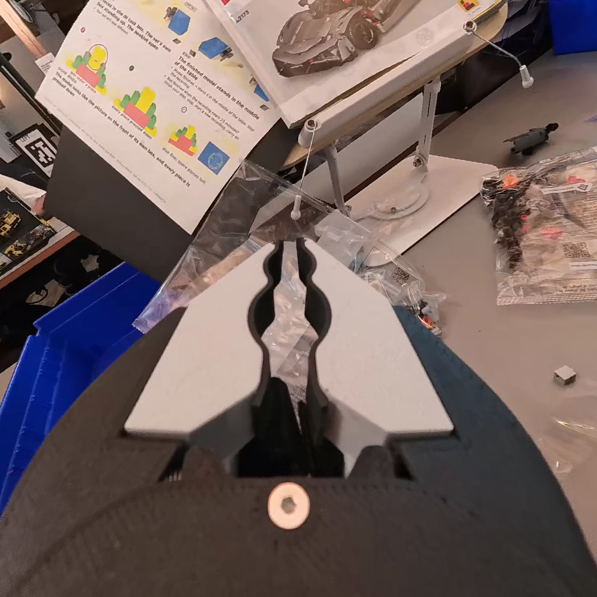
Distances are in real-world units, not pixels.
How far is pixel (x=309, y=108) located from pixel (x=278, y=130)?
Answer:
About 4.0 centimeters.
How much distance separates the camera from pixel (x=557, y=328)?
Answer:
About 27.5 centimeters.
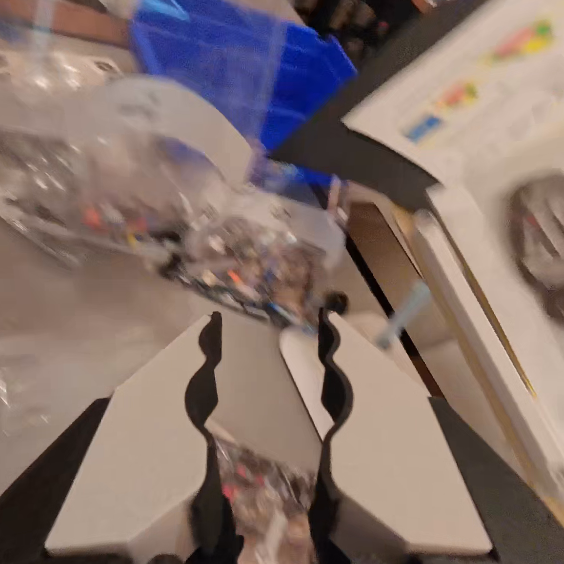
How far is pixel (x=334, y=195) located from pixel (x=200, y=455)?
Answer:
About 42.4 centimeters.
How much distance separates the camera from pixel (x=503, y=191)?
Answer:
About 29.3 centimeters.
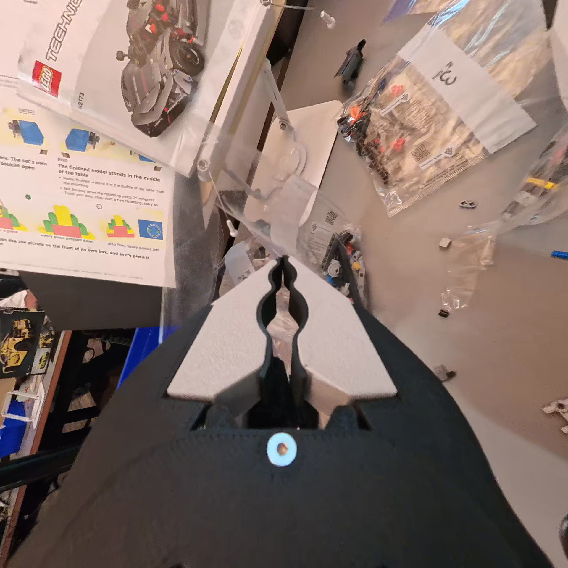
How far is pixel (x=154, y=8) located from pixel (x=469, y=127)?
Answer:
About 37.2 centimeters.
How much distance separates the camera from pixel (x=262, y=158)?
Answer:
About 31.9 centimeters.
